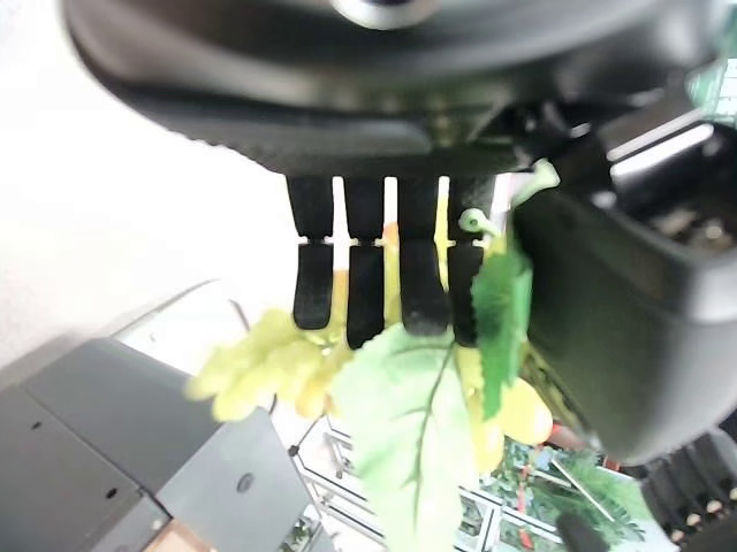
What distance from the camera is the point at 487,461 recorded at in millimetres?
116

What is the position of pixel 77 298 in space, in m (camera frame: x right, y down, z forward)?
(-0.507, 0.020, 0.577)

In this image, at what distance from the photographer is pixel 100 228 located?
1.930ft

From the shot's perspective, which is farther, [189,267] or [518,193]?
[189,267]

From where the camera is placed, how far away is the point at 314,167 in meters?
0.074

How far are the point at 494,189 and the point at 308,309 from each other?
0.222 feet

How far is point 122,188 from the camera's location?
60.6 cm

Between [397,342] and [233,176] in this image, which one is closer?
[397,342]

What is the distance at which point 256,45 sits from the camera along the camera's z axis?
0.045m

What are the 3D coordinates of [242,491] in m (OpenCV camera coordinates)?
(-0.185, 0.265, 0.453)

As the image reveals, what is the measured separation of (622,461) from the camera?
0.077 m

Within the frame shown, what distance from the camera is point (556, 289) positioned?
0.219 feet

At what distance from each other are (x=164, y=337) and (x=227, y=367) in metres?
0.677

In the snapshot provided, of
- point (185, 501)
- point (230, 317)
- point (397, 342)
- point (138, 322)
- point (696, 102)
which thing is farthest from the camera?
point (230, 317)

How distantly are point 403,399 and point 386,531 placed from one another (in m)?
0.041

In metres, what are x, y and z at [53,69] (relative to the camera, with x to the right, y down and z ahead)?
(-0.478, -0.312, 0.498)

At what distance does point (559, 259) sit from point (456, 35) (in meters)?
0.040

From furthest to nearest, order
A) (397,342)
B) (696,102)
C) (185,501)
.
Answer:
(185,501), (397,342), (696,102)

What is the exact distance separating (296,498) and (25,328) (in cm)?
48.7

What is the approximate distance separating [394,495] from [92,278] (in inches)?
27.48

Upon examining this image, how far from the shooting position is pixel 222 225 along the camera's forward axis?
78.3 cm

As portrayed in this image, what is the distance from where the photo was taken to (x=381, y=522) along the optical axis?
10.7cm

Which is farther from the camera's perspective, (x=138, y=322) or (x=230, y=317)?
(x=230, y=317)
